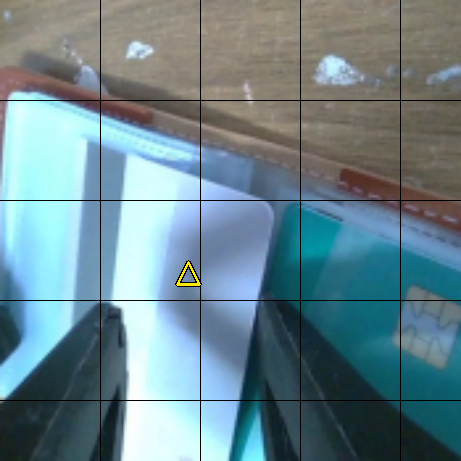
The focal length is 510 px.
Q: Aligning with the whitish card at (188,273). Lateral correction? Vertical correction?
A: left by 0.001 m, up by 0.006 m
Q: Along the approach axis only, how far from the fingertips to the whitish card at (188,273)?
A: 0.010 m
